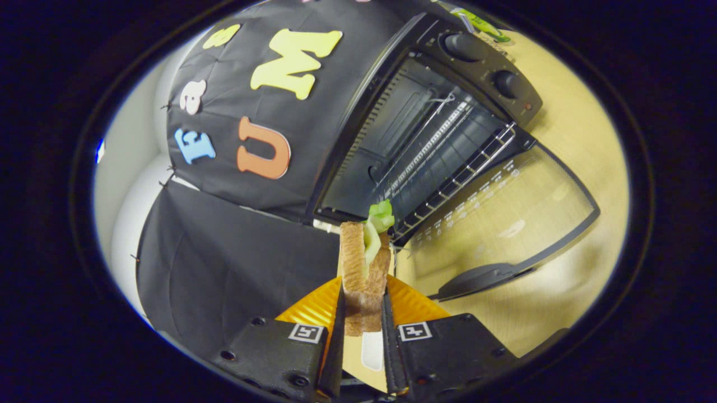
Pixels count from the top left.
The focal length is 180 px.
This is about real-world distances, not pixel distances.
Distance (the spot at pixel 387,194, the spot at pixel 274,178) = 57.8 centimeters.
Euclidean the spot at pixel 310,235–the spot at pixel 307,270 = 21.3 centimeters.
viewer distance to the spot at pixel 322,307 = 8.7 centimeters.
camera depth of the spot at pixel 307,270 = 78.6 centimeters.
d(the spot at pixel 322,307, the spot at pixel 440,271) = 19.5 centimeters.
